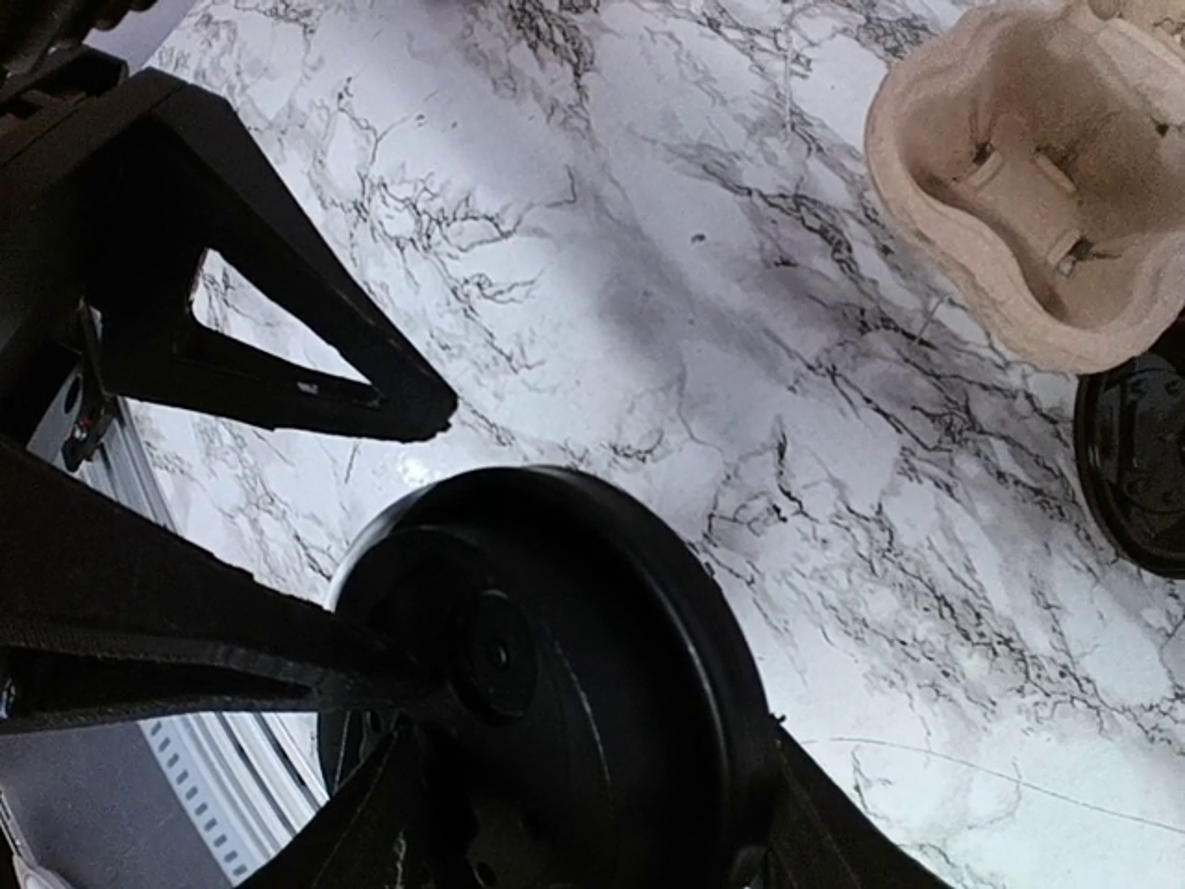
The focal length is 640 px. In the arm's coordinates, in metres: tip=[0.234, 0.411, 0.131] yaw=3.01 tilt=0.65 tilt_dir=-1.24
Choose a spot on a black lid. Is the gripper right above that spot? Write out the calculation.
Black lid: at (1130, 412)
Going straight down, the gripper lands at: (584, 763)
Error right in the image ≈ 0.157 m
Error up in the image ≈ 0.066 m
Image right, in the arm's axes = (cos(yaw), sin(yaw)) = (cos(3.01), sin(3.01)) = (-0.991, 0.131)
Image up, in the arm's axes = (-sin(yaw), cos(yaw)) = (-0.131, -0.991)
Move = error right * image right + error up * image up = 0.157 * (-0.991, 0.131) + 0.066 * (-0.131, -0.991) = (-0.164, -0.045) m
Goal = tip + move = (0.234, 0.411) + (-0.164, -0.045) = (0.070, 0.366) m
Length of the move = sqrt((-0.164)^2 + (-0.045)^2) = 0.170 m
Lined up (within 0.02 m)? 0.170 >= 0.02, so no
